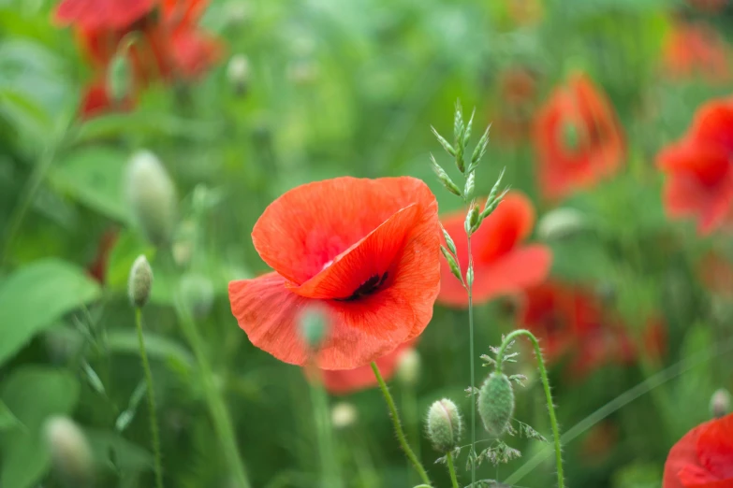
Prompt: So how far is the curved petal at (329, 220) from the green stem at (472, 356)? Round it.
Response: about 8 cm

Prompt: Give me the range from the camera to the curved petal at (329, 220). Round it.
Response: about 39 cm

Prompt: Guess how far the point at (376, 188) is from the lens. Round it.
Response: about 38 cm

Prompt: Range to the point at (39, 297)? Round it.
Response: about 44 cm

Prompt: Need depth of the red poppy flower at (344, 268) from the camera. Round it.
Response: about 36 cm

